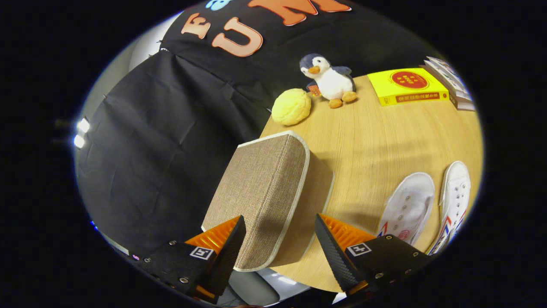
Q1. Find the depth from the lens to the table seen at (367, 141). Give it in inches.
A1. 11.2 inches

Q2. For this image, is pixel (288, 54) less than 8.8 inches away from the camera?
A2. no

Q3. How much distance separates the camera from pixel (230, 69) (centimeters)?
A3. 77.9 centimeters

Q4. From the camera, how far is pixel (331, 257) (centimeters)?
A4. 7.2 centimeters

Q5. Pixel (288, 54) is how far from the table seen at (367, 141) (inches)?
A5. 24.7 inches

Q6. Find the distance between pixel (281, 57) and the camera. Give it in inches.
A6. 22.9 inches

